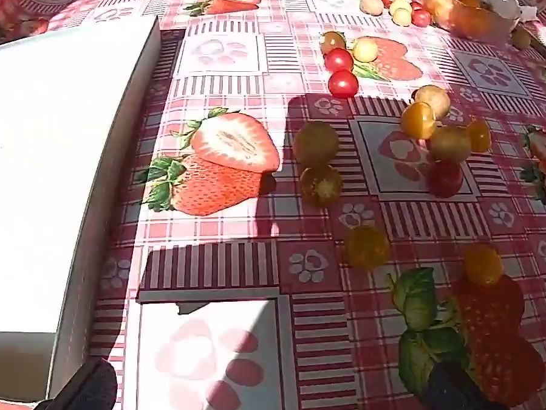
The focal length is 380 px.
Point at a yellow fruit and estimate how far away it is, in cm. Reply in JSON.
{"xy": [315, 143], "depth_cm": 19.7}
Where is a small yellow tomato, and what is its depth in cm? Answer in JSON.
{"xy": [480, 261], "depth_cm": 16.5}
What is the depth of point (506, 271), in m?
0.179
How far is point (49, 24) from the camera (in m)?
0.331
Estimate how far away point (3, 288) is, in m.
0.162
